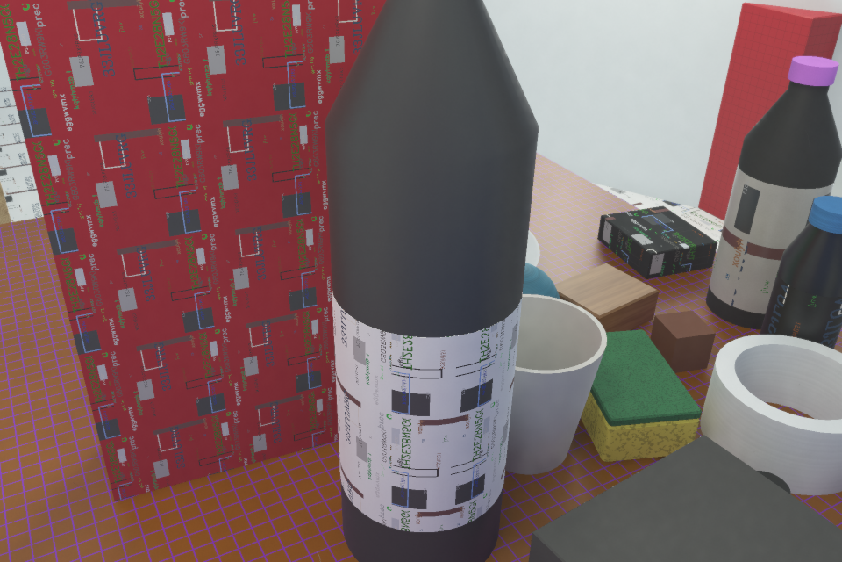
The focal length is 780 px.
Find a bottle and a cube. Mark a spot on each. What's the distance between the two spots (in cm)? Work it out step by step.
Bottle: at (810, 279), depth ≈ 50.2 cm
Cube: at (683, 340), depth ≈ 54.8 cm
Offset across the image ≈ 7.9 cm
Depth offset = 54.8 − 50.2 = 4.6 cm
Distance = √(offset across the image² + depth offset²) = √(7.9² + 4.6²) = 9.1 cm
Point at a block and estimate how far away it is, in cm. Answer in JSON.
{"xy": [610, 297], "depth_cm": 59.7}
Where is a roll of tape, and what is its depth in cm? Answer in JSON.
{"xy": [769, 428], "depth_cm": 44.9}
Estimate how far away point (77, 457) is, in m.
0.48
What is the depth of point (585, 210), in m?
0.80
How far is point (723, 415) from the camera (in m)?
0.48
